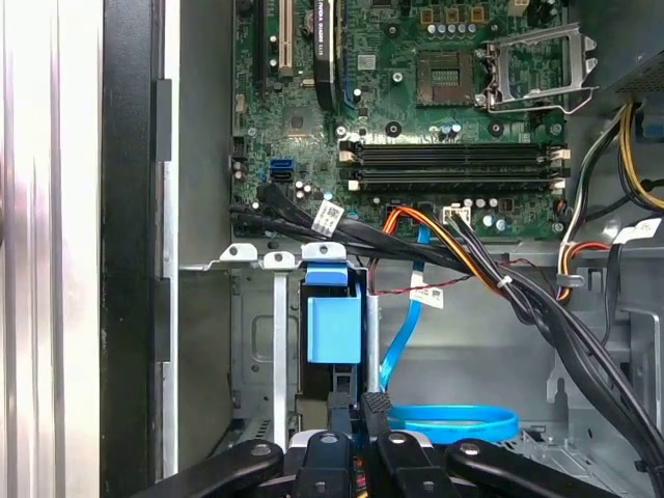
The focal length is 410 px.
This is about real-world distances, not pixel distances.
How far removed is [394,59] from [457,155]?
0.284 feet

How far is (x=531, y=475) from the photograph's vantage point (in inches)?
3.76

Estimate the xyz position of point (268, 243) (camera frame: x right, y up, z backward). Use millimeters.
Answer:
(-47, 8, -315)

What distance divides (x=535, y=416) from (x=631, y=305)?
0.127 meters

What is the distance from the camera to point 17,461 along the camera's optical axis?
1.091ft

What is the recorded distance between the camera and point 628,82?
0.831 ft

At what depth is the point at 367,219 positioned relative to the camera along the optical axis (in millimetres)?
303

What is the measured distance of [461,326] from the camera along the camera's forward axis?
317 millimetres

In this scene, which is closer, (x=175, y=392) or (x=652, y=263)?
(x=175, y=392)

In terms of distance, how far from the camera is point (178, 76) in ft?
0.522

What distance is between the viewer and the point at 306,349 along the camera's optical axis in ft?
0.536

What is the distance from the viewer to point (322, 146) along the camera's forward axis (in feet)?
1.002

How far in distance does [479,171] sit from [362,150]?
84mm

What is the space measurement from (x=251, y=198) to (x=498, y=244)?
0.187 metres

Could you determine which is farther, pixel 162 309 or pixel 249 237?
pixel 249 237

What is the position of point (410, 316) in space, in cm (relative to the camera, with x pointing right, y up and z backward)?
(4.9, -3.8, -24.9)

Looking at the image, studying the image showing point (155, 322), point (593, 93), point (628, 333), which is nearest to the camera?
point (155, 322)

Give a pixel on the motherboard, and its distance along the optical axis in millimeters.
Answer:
(447, 114), 303 millimeters
